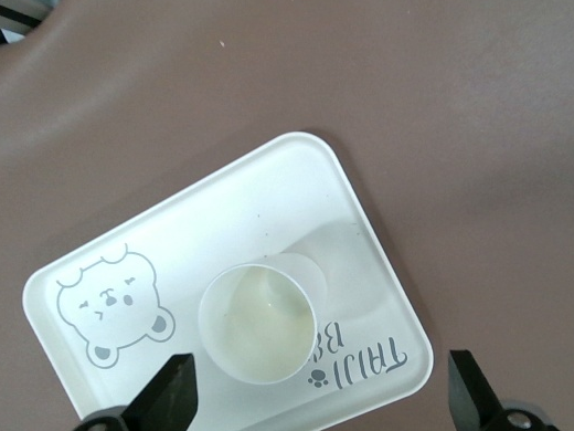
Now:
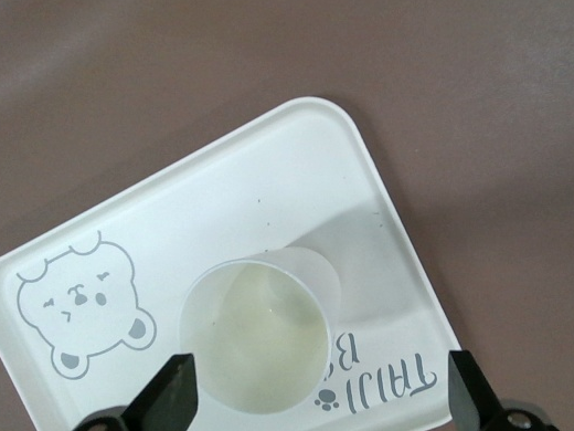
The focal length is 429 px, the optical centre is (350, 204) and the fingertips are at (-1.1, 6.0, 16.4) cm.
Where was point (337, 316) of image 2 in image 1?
[323, 308]
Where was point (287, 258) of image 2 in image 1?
[282, 261]
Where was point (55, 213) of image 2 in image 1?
[89, 230]
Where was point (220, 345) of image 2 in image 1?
[230, 333]
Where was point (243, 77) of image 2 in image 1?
[243, 116]
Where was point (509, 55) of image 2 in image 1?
[456, 95]
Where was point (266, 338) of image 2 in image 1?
[267, 327]
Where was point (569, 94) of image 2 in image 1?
[504, 125]
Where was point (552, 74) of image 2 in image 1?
[490, 110]
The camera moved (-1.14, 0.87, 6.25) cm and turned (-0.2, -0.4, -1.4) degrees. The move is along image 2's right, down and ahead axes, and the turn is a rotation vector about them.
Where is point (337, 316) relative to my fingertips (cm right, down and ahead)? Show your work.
Match in image 1: (323, 308)
Lens distortion: small
With the camera's turn undone = (323, 308) rotated by (0.2, 0.4, 1.4) degrees = (324, 306)
Parallax in x = 324 - 337 = -13 px
Pixels from centre = 324 - 350 = -26 px
Depth = (focal length * move right - pixels from centre * move ahead) / parallax = (429 * (-1.14) - (-26) * 6.25) / (-13) = (-489.06 - (-162.5)) / (-13) = -326.56 / (-13) = 25.1 cm
Right of the camera = (x - centre x) * depth / focal length = (337 - 350) * 25.1 / 429 = -0.8 cm
Down from the camera = (y - centre y) * depth / focal length = (316 - 204) * 25.1 / 429 = 6.6 cm
From the fingertips = (right, down, depth) - fingertips = (-0.8, 6.6, 25.1) - (-1.1, 6.0, 16.4) = (0.3, 0.6, 8.7) cm
Would closing now pinch that exact spot? no
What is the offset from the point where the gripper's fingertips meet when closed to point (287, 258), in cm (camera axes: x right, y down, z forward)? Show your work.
Match in image 1: (282, 261)
Lens distortion: small
With the camera's turn undone = (282, 261) rotated by (0.2, 0.4, 1.4) degrees = (284, 258)
Parallax in x = 284 - 287 = -3 px, too small to triangulate
Estimated depth: about 23.3 cm
Right of the camera = (x - centre x) * depth / focal length = (287 - 350) * 23.3 / 429 = -3.4 cm
Down from the camera = (y - centre y) * depth / focal length = (258 - 204) * 23.3 / 429 = 2.9 cm
From the fingertips = (right, down, depth) - fingertips = (-3.4, 2.9, 23.3) - (-1.1, 6.0, 16.4) = (-2.3, -3.1, 6.9) cm
Would closing now pinch that exact spot? no
